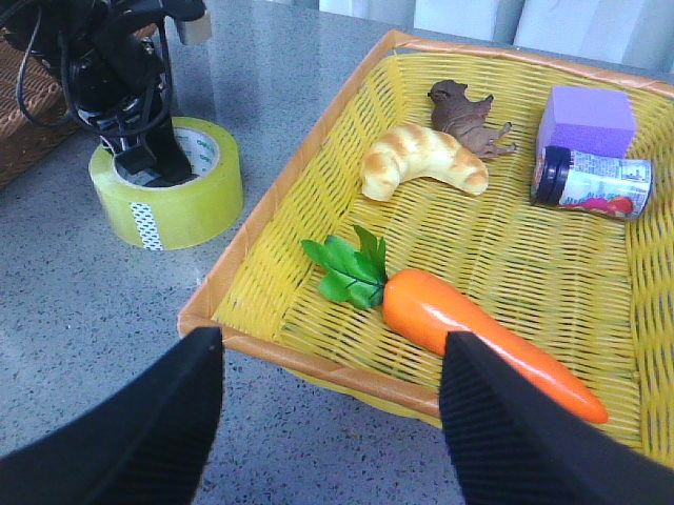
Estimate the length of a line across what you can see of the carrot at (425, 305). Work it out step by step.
True size ≈ 18.8 cm
Endpoints: (305, 241), (594, 394)
Apparent size = √((594 − 305)² + (394 − 241)²) = 327 px
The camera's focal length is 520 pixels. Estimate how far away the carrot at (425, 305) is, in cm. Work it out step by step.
Depth = focal length × true size ÷ apparent size = 520 × 18.8 ÷ 327 = 29.9 cm
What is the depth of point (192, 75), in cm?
57.2
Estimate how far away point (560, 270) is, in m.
0.379
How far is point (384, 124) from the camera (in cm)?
47.4
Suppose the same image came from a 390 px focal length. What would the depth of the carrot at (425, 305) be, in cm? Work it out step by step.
Depth = focal length × true size ÷ apparent size = 390 × 18.8 ÷ 327 = 22.4 cm
